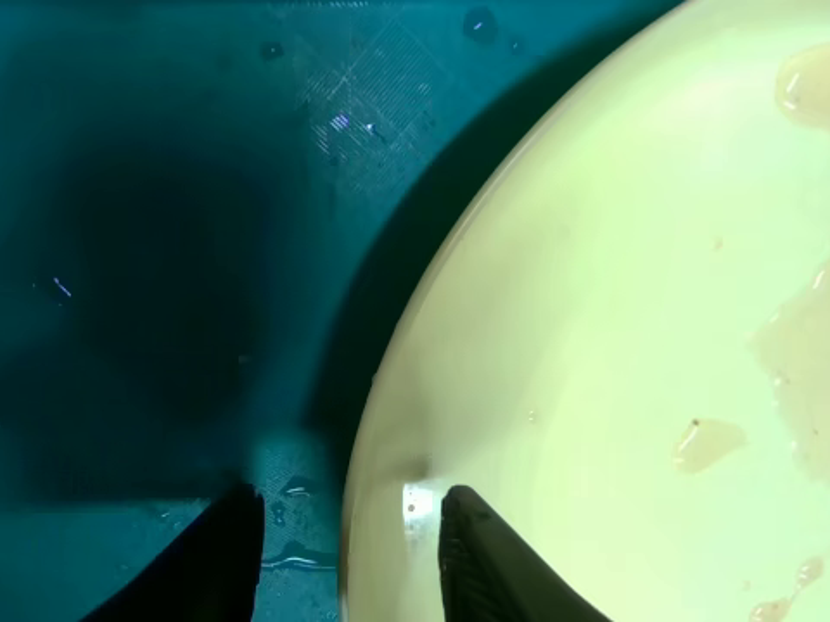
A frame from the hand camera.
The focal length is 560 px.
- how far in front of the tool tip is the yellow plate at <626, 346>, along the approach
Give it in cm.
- 2.2 centimetres
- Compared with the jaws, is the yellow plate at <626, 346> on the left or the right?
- right
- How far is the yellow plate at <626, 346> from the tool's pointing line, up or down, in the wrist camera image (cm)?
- 2.0 centimetres up
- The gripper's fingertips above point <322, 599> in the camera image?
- yes
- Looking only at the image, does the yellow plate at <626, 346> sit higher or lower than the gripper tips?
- higher
